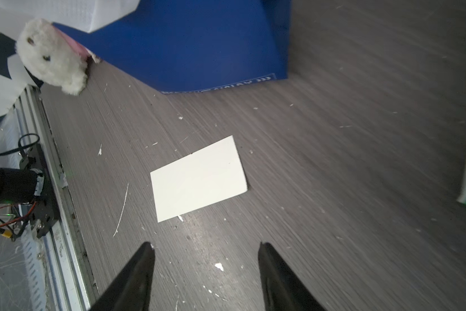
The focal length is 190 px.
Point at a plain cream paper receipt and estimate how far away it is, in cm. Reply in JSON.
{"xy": [203, 179], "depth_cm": 25.2}
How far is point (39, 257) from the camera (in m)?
0.358
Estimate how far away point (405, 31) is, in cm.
19.2
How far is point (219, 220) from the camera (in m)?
0.233
